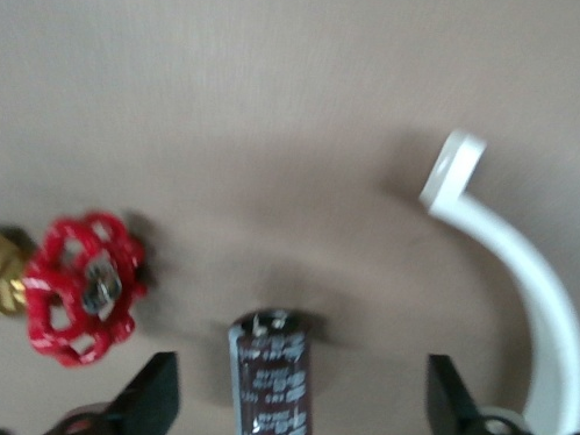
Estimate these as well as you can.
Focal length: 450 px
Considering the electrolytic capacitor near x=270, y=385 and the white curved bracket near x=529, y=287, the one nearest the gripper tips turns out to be the electrolytic capacitor.
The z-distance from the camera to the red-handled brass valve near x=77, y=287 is 14 cm.
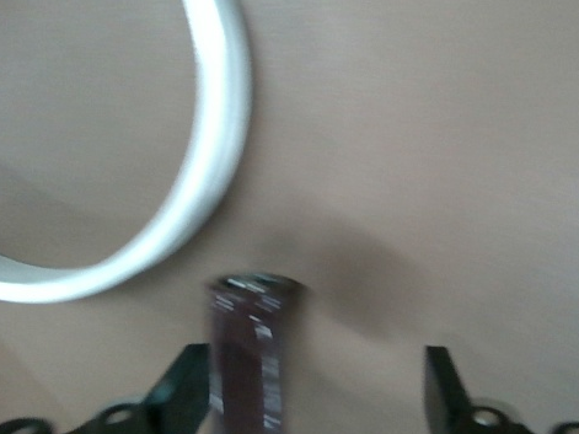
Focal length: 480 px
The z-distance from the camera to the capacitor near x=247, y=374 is 17 cm.
